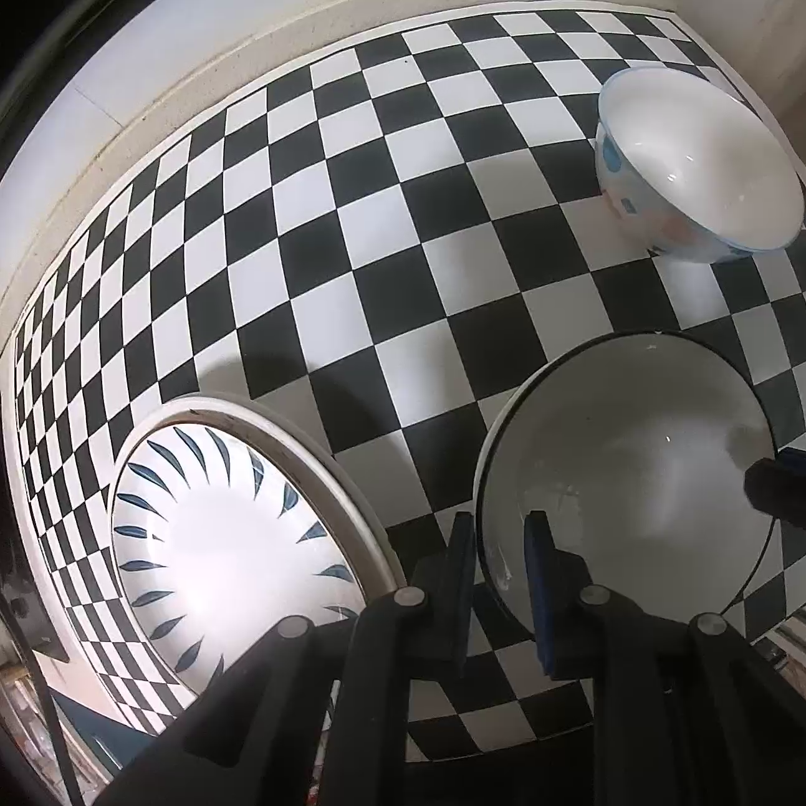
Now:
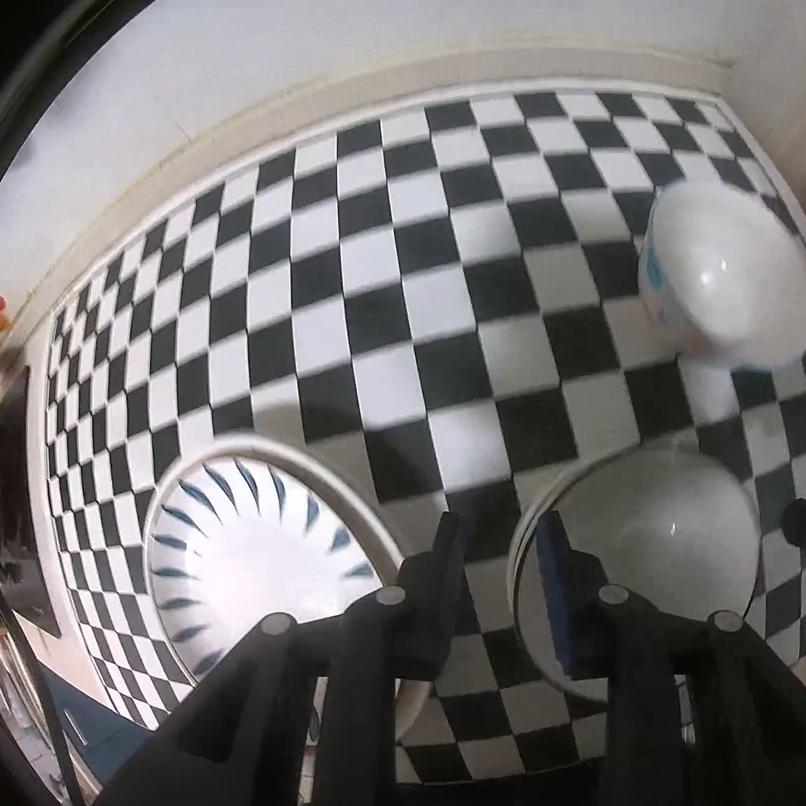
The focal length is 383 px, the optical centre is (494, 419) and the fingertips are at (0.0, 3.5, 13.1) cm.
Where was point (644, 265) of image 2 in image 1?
[600, 154]
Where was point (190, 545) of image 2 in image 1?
[149, 530]
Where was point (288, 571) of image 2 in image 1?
[249, 542]
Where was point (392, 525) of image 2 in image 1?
[344, 476]
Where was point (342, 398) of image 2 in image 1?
[283, 341]
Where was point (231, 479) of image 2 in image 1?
[176, 450]
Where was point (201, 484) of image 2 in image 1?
[148, 460]
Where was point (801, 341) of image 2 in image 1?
[787, 227]
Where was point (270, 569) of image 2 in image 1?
[233, 545]
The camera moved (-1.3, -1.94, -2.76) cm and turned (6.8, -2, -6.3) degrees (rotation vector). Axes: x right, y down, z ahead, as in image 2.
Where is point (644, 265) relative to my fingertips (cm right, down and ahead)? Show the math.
Match in image 1: (600, 154)
Lens distortion: too large to triangulate
Depth by eye ≈ 19.4 cm
Right of the camera ≈ 8.5 cm
Down from the camera ≈ -8.8 cm
Offset = (right, down, depth) - fingertips = (8.5, -8.8, 19.4) - (0.0, 3.5, 13.1) = (8.5, -12.3, 6.3) cm
If I closed now, would that point be between the fingertips? no
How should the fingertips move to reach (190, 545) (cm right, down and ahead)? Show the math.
Match in image 1: (149, 530)
Lens distortion: too large to triangulate
Depth by eye ≈ 19.8 cm
Right of the camera ≈ -21.8 cm
Down from the camera ≈ 9.0 cm
Offset = (right, down, depth) - fingertips = (-21.8, 9.0, 19.8) - (0.0, 3.5, 13.1) = (-21.8, 5.5, 6.7) cm
If I closed now, would that point be between the fingertips? no
